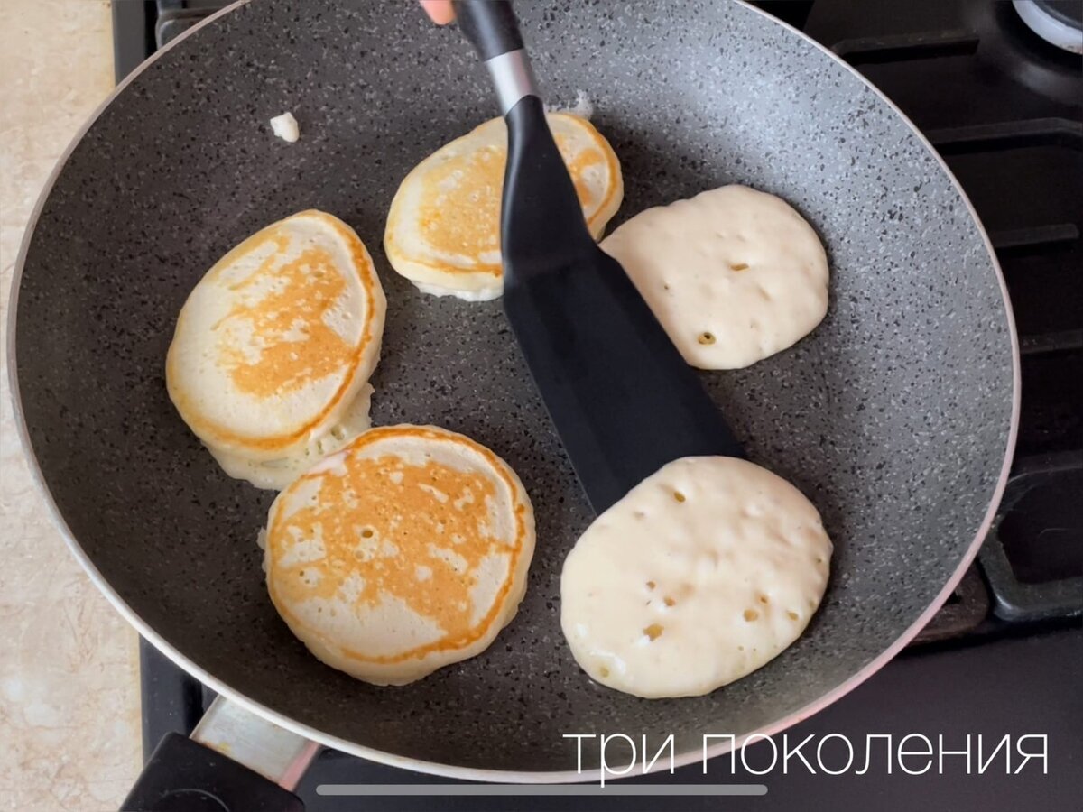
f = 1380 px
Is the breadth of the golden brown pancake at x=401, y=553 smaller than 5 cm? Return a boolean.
False
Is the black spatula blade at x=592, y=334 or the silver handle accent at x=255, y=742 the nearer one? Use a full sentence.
Measured from the camera, the closer of the black spatula blade at x=592, y=334 and the silver handle accent at x=255, y=742 is the silver handle accent.
